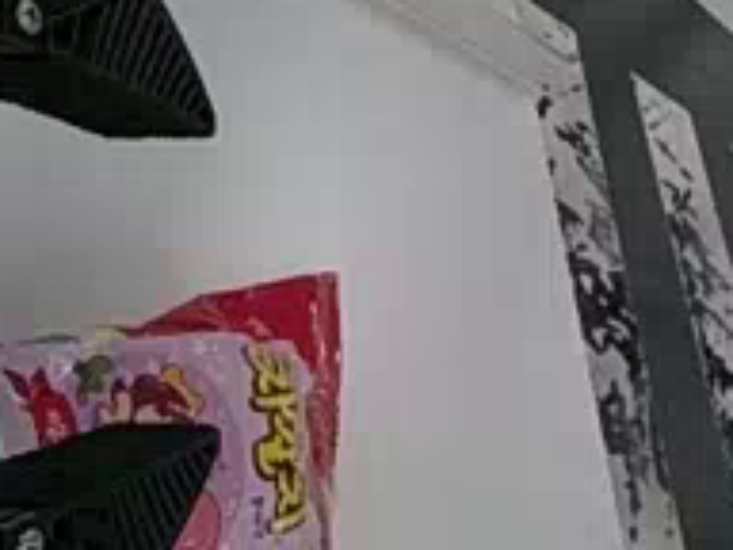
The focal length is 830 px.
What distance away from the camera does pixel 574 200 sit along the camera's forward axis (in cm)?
219.9

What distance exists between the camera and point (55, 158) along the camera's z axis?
392 millimetres

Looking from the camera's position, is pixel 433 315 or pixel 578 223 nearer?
pixel 433 315

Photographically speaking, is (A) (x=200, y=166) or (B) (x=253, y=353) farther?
(A) (x=200, y=166)

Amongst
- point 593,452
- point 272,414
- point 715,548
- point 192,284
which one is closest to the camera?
point 272,414

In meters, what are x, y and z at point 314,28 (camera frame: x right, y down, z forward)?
(-0.031, -0.158, 0.543)

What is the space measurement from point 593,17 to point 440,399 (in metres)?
2.579

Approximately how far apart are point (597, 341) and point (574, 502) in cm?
155.2

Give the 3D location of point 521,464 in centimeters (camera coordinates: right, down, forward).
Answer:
(9.7, 11.7, 50.7)

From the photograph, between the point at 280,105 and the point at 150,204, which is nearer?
the point at 150,204

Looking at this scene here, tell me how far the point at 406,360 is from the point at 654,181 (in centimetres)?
231.6

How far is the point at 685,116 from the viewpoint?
298.9 cm

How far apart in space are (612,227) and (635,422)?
0.584m

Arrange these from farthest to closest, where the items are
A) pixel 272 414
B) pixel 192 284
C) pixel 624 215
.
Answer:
pixel 624 215, pixel 192 284, pixel 272 414

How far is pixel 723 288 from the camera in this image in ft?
8.668

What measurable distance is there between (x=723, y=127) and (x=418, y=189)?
10.176 feet

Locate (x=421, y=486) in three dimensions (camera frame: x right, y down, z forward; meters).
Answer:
(0.031, 0.115, 0.450)

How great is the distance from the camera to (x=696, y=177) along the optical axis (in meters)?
2.831

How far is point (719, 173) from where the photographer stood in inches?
118.02

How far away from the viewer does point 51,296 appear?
0.366 m

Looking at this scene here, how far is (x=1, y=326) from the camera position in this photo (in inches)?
13.74

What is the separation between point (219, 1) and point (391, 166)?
140 mm

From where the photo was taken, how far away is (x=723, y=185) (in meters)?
2.995
